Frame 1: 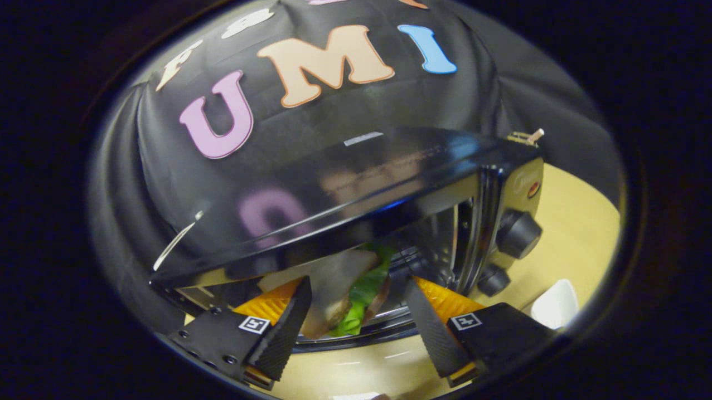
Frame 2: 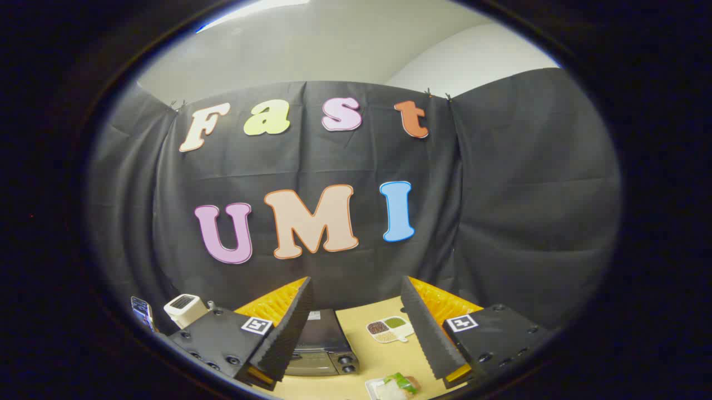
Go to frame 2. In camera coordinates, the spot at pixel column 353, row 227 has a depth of 77 cm.
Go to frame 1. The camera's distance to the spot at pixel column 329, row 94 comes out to 44 cm.
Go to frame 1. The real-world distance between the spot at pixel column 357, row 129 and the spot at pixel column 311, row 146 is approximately 15 cm.
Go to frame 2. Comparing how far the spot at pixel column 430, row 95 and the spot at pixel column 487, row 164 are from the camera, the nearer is the spot at pixel column 487, row 164.
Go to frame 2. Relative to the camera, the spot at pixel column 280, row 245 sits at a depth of 67 cm.
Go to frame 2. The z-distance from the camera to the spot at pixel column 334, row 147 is 77 cm.
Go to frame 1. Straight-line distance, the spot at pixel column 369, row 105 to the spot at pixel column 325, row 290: 53 cm.
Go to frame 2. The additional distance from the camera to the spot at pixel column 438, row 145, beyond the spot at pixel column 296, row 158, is 22 cm.
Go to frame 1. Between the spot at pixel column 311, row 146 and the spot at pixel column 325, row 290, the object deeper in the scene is the spot at pixel column 311, row 146.
